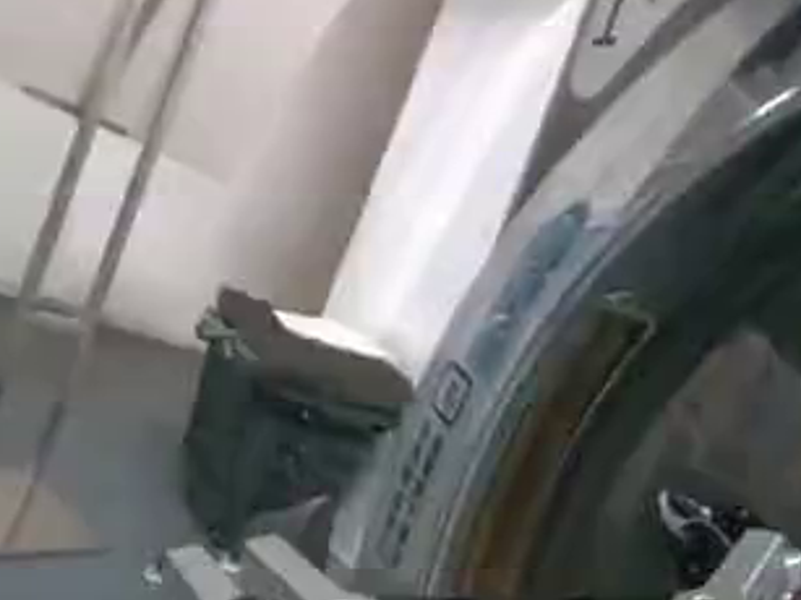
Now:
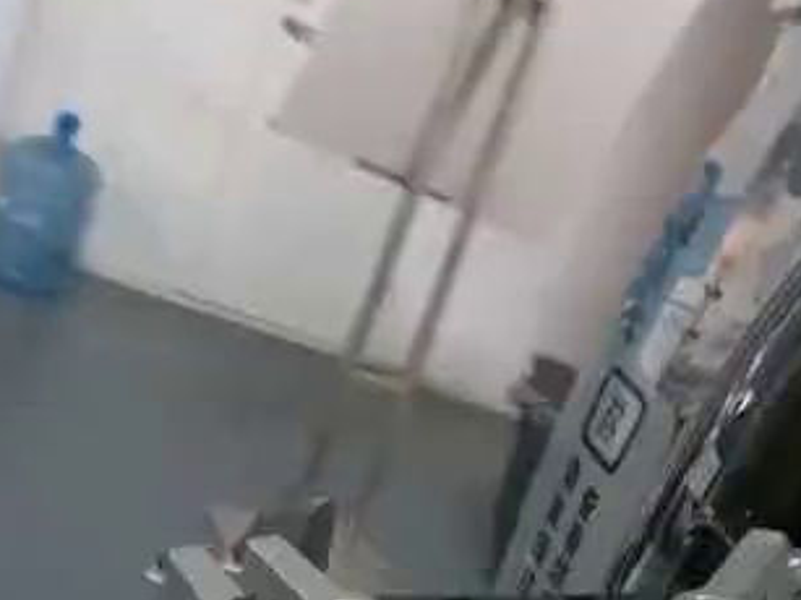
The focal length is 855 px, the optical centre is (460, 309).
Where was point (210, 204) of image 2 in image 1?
out of view
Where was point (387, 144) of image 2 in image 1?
[59, 74]
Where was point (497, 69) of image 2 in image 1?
[176, 0]
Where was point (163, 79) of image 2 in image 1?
out of view
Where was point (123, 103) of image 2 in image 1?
out of view
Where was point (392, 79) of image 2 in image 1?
[61, 2]
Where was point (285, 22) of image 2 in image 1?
out of view
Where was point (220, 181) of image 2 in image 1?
out of view
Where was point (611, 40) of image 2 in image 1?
out of view
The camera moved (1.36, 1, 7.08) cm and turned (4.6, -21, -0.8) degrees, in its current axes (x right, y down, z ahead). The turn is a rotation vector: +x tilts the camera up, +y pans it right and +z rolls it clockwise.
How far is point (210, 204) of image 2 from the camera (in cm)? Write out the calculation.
In image 1: out of view, so can't triangulate
Depth ≈ 297.4 cm
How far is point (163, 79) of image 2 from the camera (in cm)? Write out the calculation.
In image 1: out of view, so can't triangulate
Depth ≈ 285.6 cm
